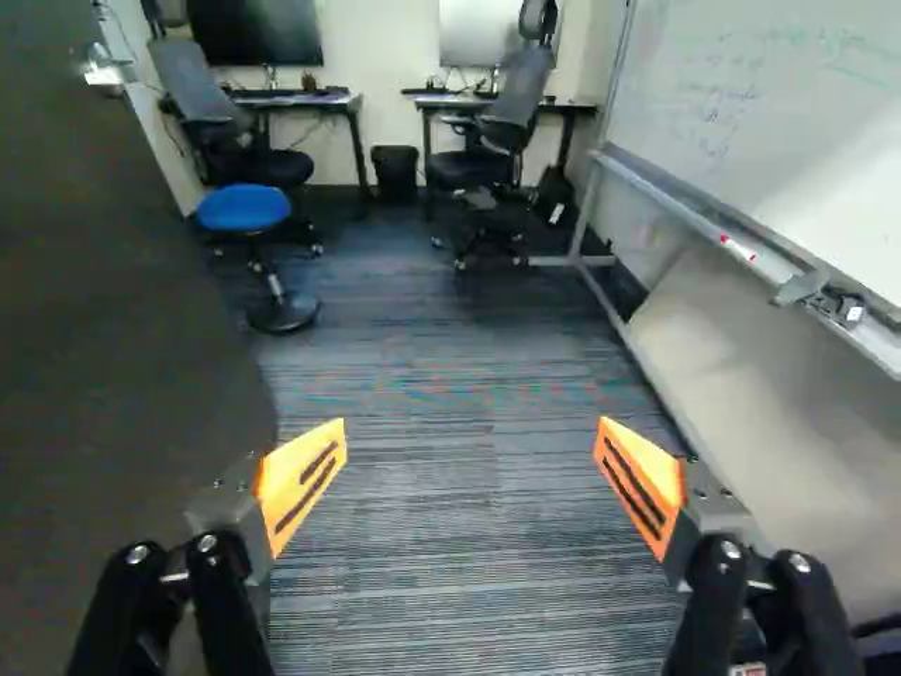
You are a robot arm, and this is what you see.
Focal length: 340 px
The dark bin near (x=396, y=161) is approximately 1.0 feet in width.
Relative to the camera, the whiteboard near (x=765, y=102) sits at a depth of 2.6 feet.
